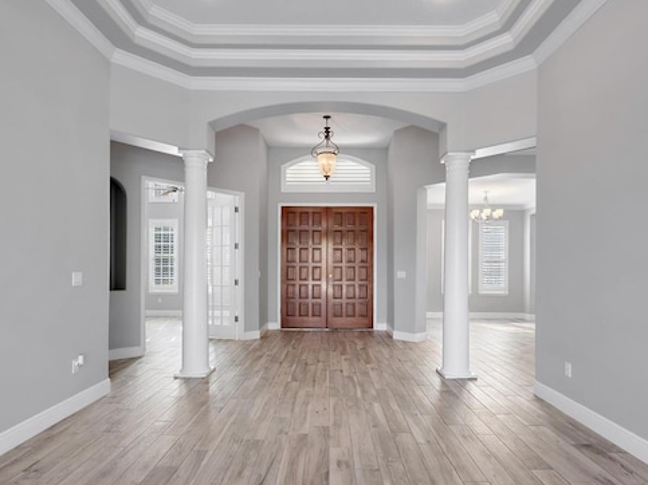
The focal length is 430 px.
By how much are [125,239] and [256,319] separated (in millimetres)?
2392

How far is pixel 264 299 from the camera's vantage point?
773cm

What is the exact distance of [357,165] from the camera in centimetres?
819

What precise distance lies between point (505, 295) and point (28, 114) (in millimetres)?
10494

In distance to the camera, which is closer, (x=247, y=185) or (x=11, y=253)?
(x=11, y=253)

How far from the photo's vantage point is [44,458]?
2.66 metres

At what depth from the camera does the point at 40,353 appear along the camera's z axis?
10.3ft

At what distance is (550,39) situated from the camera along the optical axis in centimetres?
382

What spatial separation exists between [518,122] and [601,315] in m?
2.09

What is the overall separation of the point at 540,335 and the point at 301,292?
187 inches

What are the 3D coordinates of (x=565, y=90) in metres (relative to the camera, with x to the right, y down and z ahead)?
(2.05, -1.28, 3.67)

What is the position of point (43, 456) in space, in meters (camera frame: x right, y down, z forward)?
(-1.78, 1.36, 2.69)

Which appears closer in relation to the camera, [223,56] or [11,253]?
[11,253]

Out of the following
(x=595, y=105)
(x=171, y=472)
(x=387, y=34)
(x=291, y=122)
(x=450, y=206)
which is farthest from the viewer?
(x=291, y=122)

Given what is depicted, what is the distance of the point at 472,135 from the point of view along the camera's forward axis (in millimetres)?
4683

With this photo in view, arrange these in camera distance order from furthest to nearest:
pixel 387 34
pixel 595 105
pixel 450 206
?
pixel 450 206 > pixel 387 34 > pixel 595 105

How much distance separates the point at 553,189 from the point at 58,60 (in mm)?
4248

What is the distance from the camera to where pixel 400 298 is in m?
7.18

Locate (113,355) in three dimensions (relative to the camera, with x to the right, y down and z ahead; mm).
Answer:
(-2741, 1481, 5567)

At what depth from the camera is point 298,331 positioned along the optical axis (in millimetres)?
7740

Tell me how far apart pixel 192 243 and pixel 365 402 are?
2.50m

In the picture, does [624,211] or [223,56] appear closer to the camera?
[624,211]

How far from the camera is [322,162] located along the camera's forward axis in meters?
6.25
